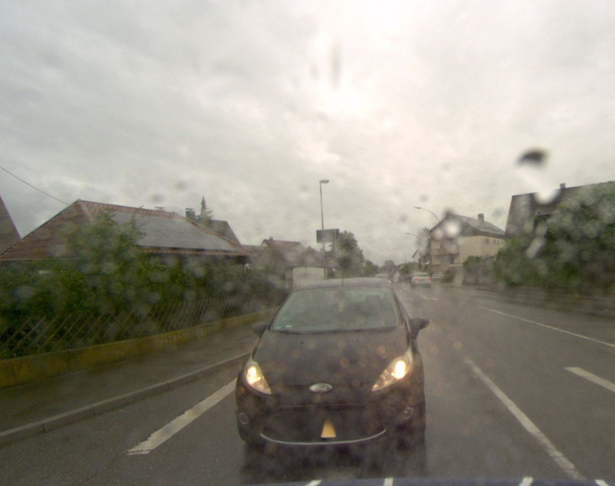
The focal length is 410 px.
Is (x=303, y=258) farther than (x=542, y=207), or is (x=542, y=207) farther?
(x=303, y=258)

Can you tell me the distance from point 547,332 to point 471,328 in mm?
1949

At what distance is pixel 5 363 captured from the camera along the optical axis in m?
7.16

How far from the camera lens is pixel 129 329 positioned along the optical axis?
8364 mm

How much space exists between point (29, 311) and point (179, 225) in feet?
49.8

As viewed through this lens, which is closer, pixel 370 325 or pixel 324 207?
pixel 370 325

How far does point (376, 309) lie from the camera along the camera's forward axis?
5.29 metres

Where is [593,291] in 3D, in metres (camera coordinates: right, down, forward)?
(14.53, 2.38, 18.25)

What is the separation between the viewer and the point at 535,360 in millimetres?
6438

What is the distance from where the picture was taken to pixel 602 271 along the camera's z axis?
18.4 metres

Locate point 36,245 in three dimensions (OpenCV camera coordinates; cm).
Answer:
(-1093, 20, 1998)

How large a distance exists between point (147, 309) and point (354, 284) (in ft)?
118

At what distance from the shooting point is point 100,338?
7942 millimetres

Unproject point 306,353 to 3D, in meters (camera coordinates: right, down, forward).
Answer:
(0.02, 1.03, 3.86)

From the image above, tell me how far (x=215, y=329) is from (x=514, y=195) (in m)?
37.8

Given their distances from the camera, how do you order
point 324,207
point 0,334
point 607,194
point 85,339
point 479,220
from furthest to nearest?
point 479,220 → point 324,207 → point 607,194 → point 85,339 → point 0,334

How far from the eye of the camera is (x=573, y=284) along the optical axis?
19.9m

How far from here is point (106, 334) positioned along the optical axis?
8.34 metres

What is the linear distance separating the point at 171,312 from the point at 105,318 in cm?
141

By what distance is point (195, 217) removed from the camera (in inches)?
2144

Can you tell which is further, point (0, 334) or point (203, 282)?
point (203, 282)

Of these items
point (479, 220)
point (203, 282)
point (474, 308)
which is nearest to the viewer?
point (203, 282)

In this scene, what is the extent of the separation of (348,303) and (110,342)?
5466mm
